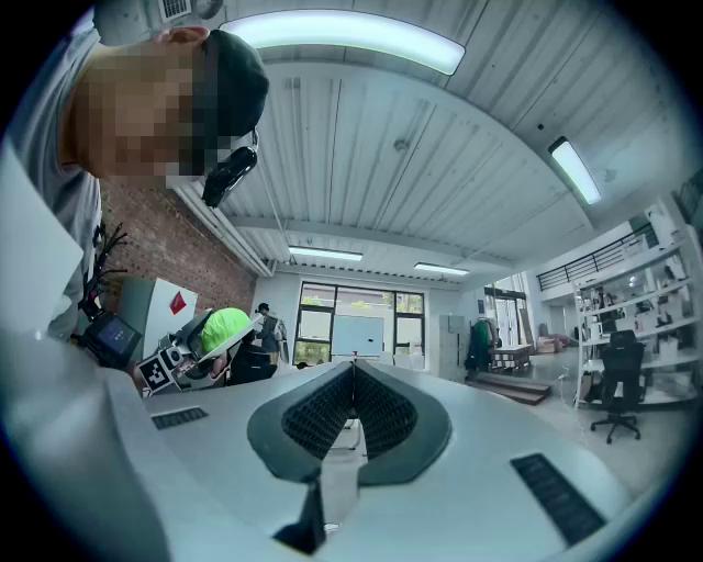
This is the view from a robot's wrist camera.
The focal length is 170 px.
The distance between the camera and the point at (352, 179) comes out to 1.51 m.
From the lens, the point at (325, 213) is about 1.96 m away.
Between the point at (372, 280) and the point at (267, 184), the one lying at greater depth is the point at (372, 280).
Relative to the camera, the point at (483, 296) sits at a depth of 4.10 m.
